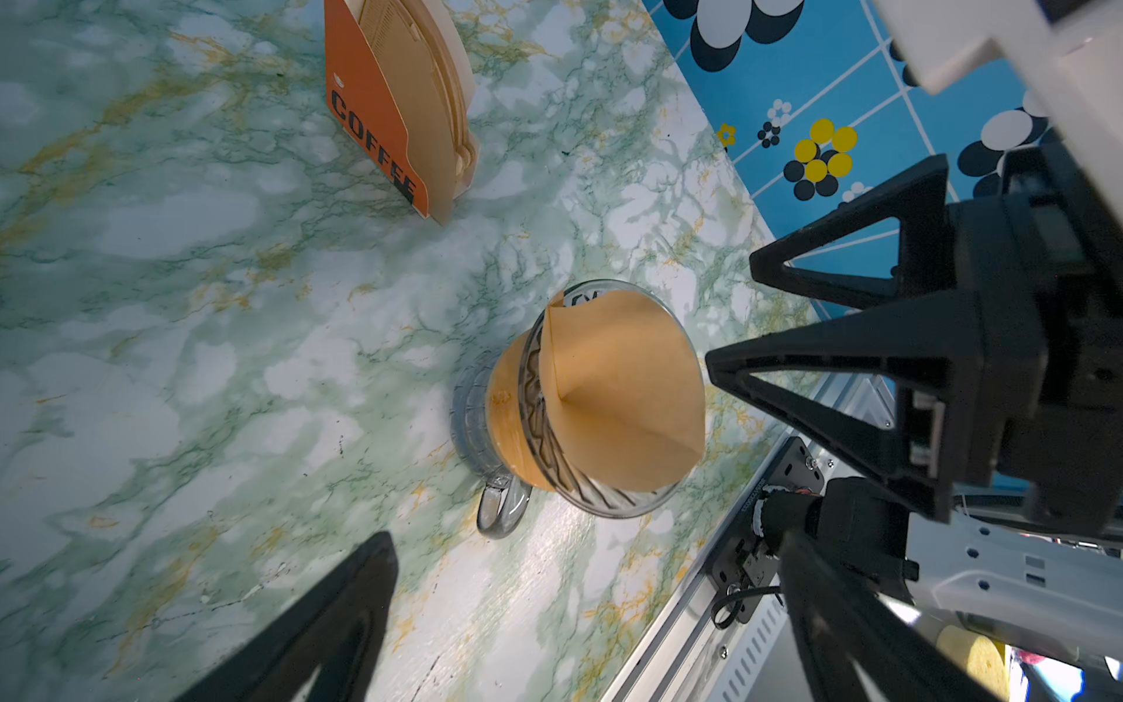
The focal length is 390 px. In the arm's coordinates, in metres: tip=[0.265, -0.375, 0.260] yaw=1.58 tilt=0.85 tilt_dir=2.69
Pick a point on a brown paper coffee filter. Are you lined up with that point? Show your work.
Brown paper coffee filter: at (617, 361)
Going straight down, the gripper lands at: (435, 477)
Offset right in the image: about 0.073 m
Offset up in the image: about 0.065 m
Image right, in the arm's axes = (cos(yaw), sin(yaw)) = (cos(1.58), sin(1.58)) = (-0.009, 1.000)
Image up, in the arm's axes = (-sin(yaw), cos(yaw)) = (-1.000, -0.009)
Move = offset right * image right + offset up * image up = 0.073 * (-0.009, 1.000) + 0.065 * (-1.000, -0.009) = (-0.066, 0.072) m
Goal = tip + move = (0.265, -0.375) + (-0.066, 0.072) = (0.199, -0.303) m
Length of the move = sqrt((-0.066)^2 + 0.072^2) = 0.098 m
Lined up (within 0.02 m)? 0.098 >= 0.02, so no
